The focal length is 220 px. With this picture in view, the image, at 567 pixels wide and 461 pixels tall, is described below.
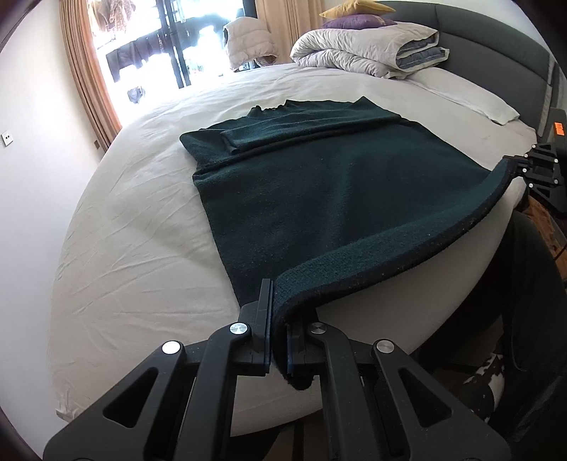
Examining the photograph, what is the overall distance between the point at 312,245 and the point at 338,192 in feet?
0.273

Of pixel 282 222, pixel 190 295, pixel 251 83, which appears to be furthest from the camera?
pixel 251 83

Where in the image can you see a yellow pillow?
(349, 5)

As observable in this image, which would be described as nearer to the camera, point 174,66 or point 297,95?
point 297,95

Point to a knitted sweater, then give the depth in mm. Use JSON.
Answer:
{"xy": [319, 184], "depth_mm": 264}

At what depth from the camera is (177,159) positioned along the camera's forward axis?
14.90 inches

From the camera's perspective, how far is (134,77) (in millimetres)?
2240

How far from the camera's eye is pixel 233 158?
32.3cm

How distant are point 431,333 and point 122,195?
1.605 ft

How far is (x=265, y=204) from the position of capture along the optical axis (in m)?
0.251

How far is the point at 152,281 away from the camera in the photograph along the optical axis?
8.13 inches

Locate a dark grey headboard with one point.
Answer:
[496,46]

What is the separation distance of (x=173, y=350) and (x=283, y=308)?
0.048m

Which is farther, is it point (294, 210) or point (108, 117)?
point (108, 117)

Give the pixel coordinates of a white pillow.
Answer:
[464,95]

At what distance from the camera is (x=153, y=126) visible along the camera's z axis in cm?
60.2

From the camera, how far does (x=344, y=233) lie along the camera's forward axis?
0.684 ft

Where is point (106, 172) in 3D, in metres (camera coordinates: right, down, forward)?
(-0.440, -0.143, 0.419)

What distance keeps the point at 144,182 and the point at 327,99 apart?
1.788 feet

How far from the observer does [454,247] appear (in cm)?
18.8

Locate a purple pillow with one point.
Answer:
[354, 22]

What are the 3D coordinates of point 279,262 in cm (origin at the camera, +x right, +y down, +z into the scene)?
(0.2, 3.1, 20.0)

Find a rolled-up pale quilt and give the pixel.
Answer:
(365, 46)
